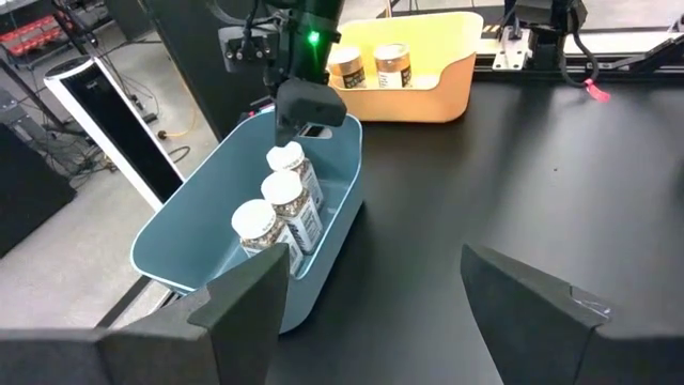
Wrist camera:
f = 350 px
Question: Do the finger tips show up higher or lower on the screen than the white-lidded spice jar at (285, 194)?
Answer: lower

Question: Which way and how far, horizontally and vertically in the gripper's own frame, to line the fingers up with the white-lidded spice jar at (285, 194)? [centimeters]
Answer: 7.7 centimeters left, then 7.4 centimeters down

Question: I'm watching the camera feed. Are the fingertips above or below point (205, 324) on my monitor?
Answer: above

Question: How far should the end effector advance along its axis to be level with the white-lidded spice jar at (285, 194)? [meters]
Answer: approx. 0.266 meters

